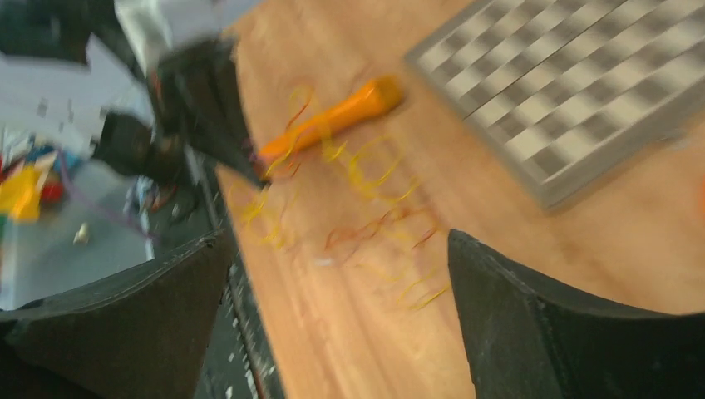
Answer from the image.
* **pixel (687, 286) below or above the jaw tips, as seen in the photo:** Below
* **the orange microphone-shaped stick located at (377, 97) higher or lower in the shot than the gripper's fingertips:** Higher
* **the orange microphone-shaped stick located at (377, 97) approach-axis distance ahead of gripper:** 0.325 meters
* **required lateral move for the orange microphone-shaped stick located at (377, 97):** Right
